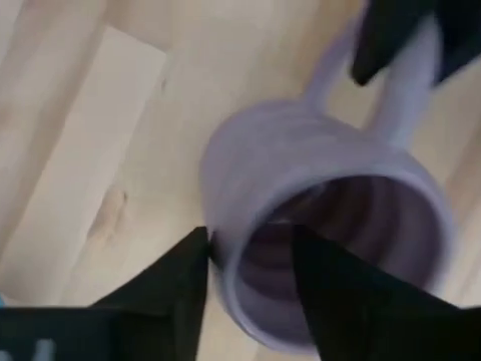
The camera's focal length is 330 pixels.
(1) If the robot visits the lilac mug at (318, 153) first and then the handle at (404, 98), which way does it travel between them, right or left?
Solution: right
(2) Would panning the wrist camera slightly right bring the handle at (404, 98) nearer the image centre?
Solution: yes
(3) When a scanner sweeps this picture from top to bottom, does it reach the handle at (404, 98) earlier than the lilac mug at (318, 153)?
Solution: yes
